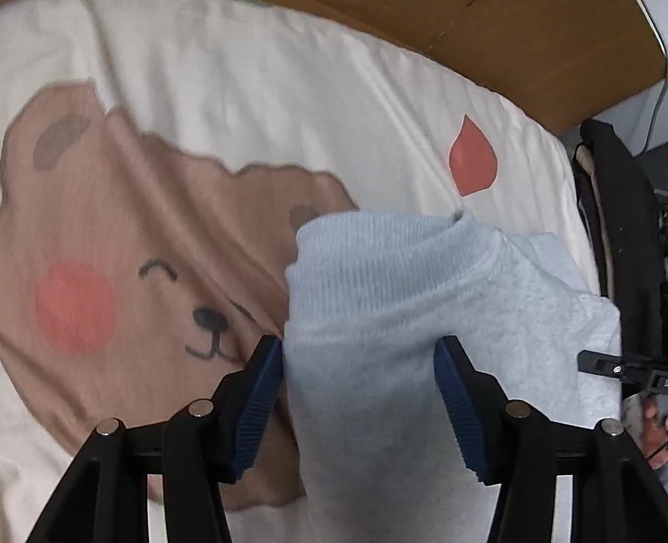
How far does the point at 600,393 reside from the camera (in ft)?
0.64

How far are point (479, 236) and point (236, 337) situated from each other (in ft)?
0.31

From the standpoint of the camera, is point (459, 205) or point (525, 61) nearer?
point (459, 205)

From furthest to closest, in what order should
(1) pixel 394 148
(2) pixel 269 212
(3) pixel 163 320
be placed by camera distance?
1. (1) pixel 394 148
2. (2) pixel 269 212
3. (3) pixel 163 320

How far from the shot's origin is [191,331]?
4.21 inches

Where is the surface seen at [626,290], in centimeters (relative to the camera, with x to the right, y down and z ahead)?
(31.3, 2.4, 26.1)

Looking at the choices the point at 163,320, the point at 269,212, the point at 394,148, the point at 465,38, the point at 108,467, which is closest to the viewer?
the point at 108,467

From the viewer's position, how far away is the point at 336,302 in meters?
0.10

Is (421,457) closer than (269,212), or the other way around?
(421,457)

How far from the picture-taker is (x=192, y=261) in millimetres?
112

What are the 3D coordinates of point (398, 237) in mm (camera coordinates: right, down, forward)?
(20, -11, 105)

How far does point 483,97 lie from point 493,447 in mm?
285

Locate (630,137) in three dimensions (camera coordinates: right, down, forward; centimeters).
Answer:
(44.7, -20.2, 33.1)

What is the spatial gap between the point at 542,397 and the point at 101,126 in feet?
0.80

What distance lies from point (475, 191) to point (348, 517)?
0.20 meters

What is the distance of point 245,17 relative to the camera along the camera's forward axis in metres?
0.15

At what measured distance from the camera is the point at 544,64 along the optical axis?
0.26m

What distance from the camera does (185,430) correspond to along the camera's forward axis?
6.4cm

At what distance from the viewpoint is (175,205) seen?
11.2 centimetres

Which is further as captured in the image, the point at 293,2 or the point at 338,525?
the point at 293,2

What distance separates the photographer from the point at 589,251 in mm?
288

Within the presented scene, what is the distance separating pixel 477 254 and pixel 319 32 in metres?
0.17

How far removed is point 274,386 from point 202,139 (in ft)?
0.33
